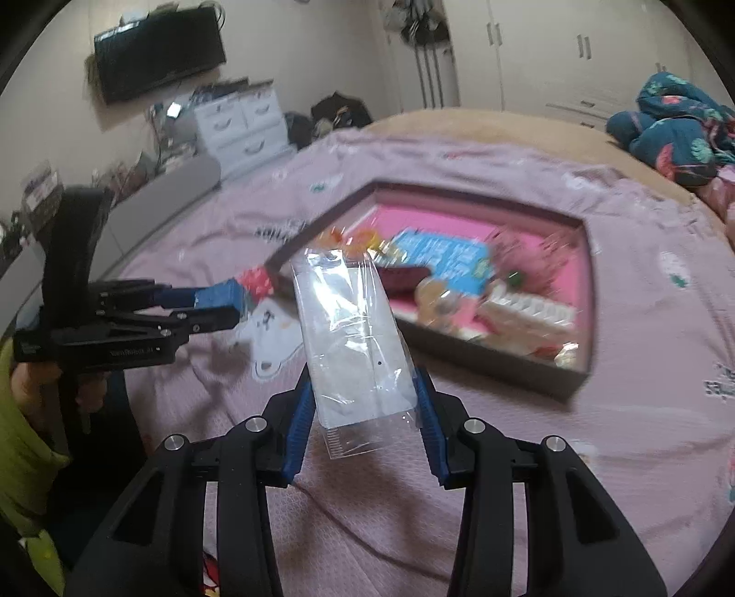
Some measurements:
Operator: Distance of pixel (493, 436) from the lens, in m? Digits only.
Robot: 0.069
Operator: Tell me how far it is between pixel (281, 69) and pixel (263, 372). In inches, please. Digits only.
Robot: 90.3
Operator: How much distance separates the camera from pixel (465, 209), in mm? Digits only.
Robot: 343
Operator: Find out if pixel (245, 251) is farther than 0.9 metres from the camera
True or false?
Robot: false
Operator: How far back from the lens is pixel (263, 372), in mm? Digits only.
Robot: 221
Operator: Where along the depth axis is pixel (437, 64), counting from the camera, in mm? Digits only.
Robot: 2203
